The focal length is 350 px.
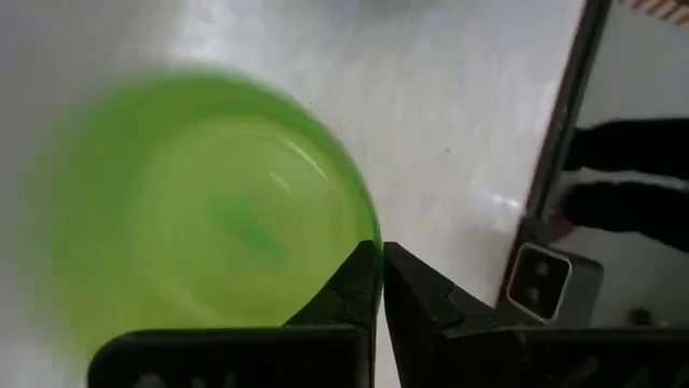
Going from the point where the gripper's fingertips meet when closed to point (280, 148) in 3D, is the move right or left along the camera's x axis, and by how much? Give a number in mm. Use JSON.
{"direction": "left", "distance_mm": 37}

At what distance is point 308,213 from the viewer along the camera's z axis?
14.4 centimetres

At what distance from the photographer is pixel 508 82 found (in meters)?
0.254

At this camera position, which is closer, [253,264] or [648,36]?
[253,264]

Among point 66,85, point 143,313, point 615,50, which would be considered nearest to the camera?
point 143,313

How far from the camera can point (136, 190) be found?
0.447 ft

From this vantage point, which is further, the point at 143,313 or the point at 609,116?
the point at 609,116

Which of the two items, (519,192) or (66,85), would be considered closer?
(66,85)

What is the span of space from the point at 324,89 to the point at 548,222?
19.4cm

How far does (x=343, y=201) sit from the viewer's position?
0.470 feet

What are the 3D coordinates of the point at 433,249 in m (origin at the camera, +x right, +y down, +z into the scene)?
(0.063, 0.038, 0.257)

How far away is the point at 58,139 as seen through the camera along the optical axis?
20.0cm

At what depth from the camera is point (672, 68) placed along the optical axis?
0.265 meters

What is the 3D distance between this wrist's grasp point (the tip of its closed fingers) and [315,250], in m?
0.041

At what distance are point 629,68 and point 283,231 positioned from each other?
0.285 m

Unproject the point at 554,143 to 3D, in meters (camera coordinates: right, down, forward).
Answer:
(0.155, -0.040, 0.259)

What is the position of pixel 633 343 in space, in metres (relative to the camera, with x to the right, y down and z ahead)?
(0.029, 0.015, 0.035)

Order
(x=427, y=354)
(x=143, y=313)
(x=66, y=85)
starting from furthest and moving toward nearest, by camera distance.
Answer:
(x=66, y=85)
(x=143, y=313)
(x=427, y=354)

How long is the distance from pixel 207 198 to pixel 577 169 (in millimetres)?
260

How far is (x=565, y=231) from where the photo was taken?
0.264 m

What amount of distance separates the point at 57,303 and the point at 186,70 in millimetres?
161

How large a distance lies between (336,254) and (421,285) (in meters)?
0.070

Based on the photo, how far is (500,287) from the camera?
27.0 cm

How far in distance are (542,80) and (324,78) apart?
164 millimetres

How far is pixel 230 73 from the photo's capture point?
0.216 meters

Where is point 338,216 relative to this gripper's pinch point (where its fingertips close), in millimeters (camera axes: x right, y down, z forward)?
(-14, -12, 34)

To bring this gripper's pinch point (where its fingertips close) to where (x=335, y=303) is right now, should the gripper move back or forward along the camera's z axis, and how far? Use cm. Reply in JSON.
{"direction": "back", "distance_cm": 4.3}
